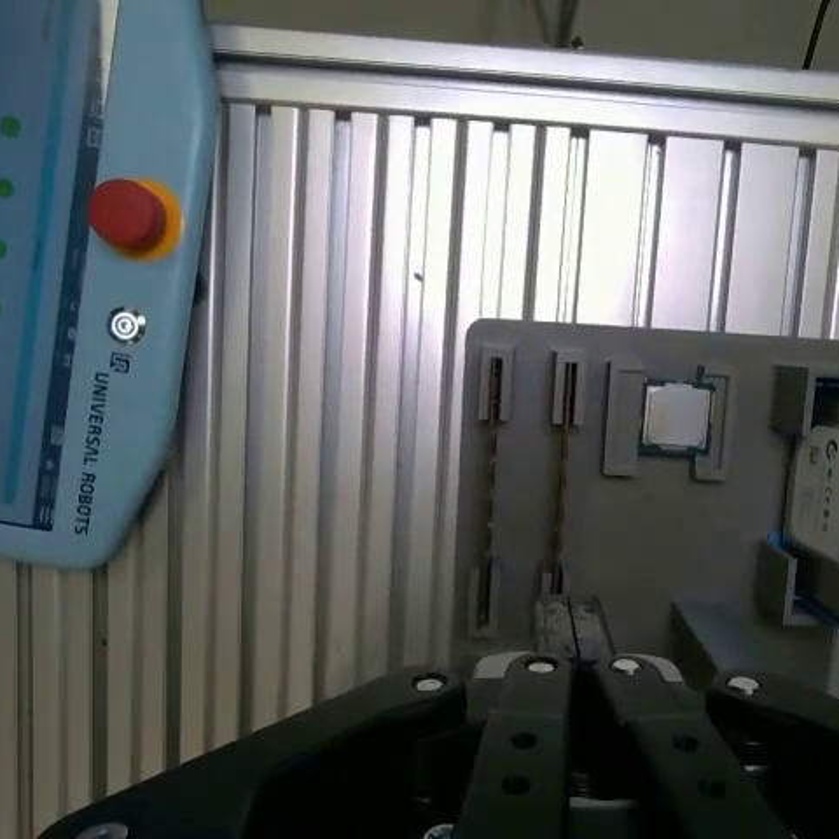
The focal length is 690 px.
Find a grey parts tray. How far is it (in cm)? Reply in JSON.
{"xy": [626, 462], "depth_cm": 35.1}
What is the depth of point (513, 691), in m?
0.104
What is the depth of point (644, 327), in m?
0.355
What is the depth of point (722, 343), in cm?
35.5
